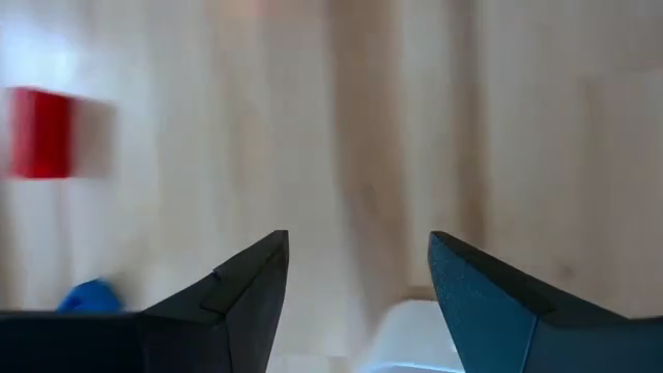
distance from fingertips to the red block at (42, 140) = 10.2 inches
